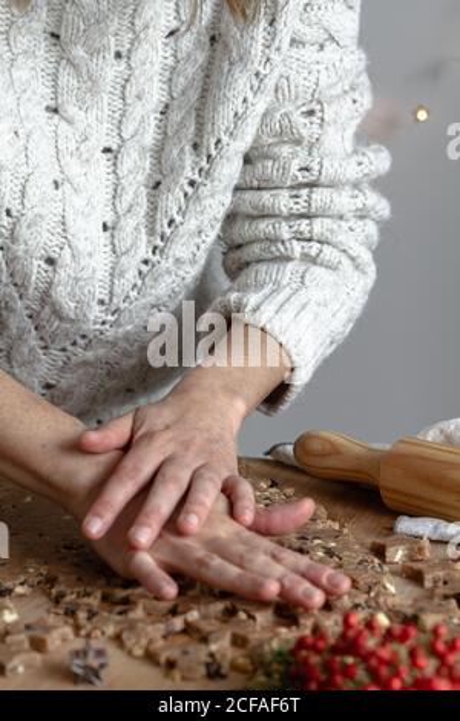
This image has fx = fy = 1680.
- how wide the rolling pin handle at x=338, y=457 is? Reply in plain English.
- The rolling pin handle at x=338, y=457 is approximately 0.03 m in width.
